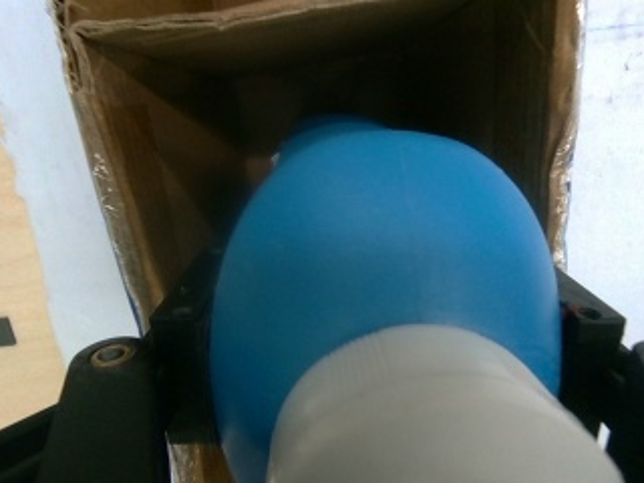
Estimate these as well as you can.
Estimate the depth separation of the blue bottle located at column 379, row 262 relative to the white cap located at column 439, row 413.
2.0 cm
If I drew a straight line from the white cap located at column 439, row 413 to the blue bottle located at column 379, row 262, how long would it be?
2.6 cm
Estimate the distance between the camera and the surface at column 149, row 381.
6.4 cm
